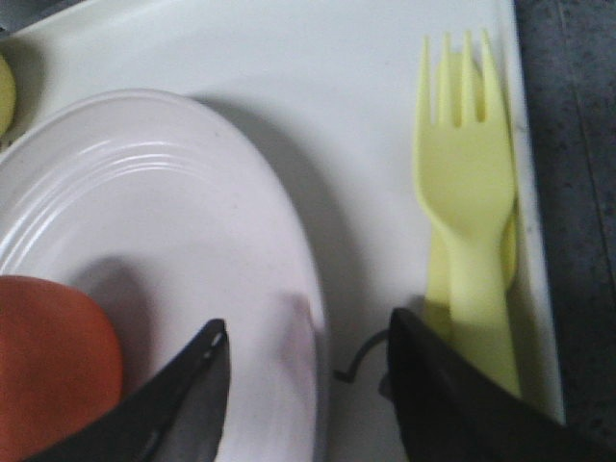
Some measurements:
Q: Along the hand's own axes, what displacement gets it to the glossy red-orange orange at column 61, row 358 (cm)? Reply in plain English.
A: You'd move 7.8 cm to the left, 2.1 cm down and 2.6 cm forward.
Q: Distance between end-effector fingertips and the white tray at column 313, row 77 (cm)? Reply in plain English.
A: 9.7 cm in a straight line.
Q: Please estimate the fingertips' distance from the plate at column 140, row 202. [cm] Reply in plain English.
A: It's 11.0 cm.
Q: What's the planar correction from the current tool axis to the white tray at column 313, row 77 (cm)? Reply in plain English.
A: To center the white tray at column 313, row 77 on the tool axis, the gripper moves 0.1 cm to the right and 6.0 cm up.
